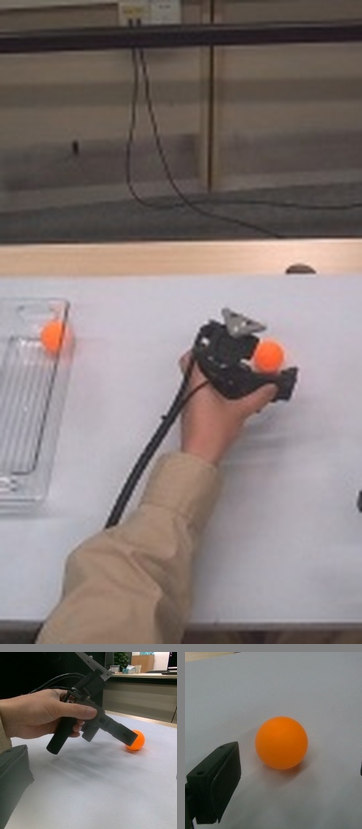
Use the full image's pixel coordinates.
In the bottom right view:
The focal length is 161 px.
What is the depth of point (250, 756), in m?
0.13
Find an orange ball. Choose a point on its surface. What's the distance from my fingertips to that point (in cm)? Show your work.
Where the fingertips would meet: pixel (299, 751), depth ≈ 11.4 cm
Orange ball: pixel (281, 742), depth ≈ 10.6 cm
Forward = object depth - fingertip depth = 10.6 - 11.4 = -0.8 cm
Right of the fingertips ≈ -1.2 cm
Down from the fingertips ≈ -0.6 cm
Straight-line distance = √(forward² + right² + down²) = √((-0.8)² + (-1.2)² + (-0.6)²) = 1.6 cm
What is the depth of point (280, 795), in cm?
11.9
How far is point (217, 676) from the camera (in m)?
0.19
